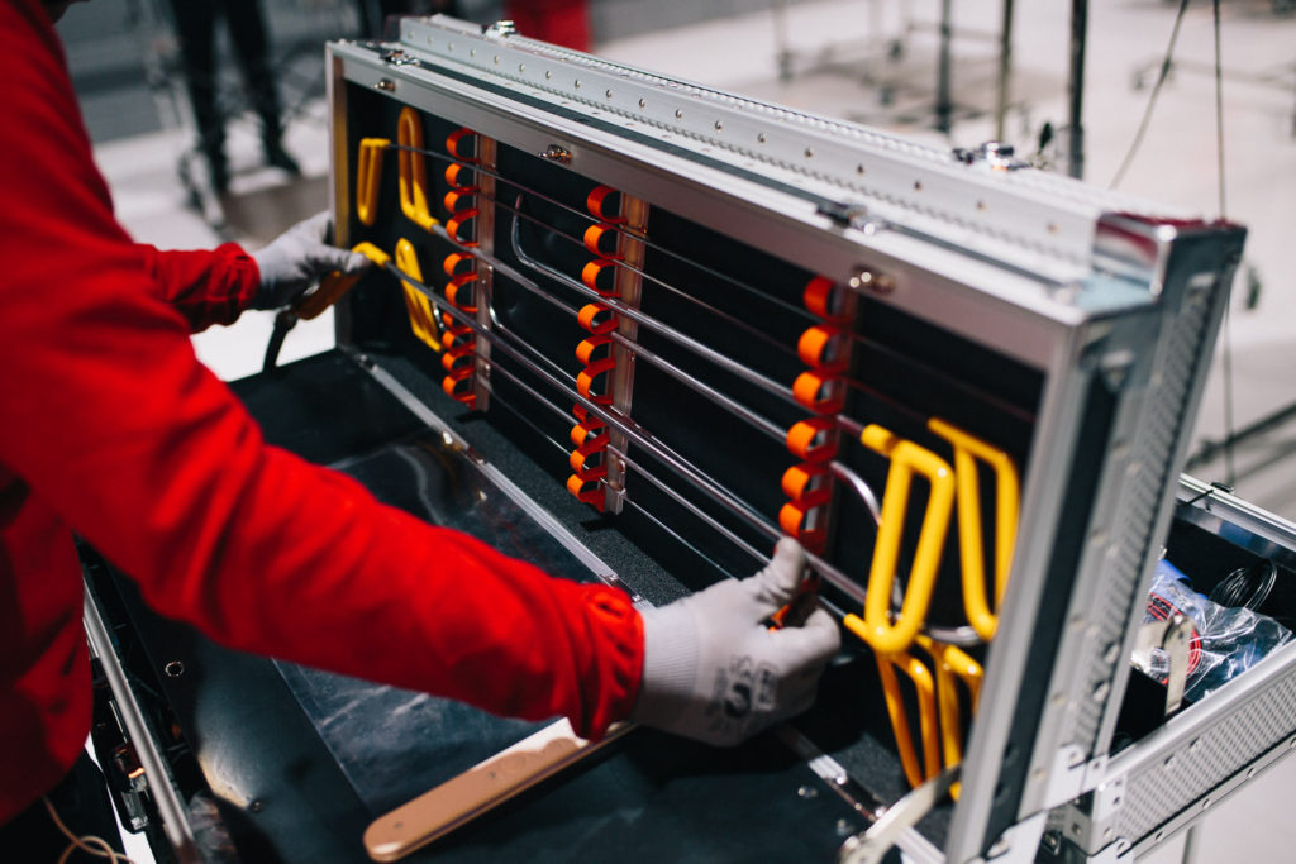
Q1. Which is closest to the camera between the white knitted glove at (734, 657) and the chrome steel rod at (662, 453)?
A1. the white knitted glove

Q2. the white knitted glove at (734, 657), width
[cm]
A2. about 12.2cm

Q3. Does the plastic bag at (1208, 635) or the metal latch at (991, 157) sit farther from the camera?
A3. the plastic bag

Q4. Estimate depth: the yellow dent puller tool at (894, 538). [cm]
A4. about 103.9cm

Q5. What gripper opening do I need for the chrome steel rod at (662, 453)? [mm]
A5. about 11mm

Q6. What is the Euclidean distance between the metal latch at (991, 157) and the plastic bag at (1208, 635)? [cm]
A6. about 58.4cm

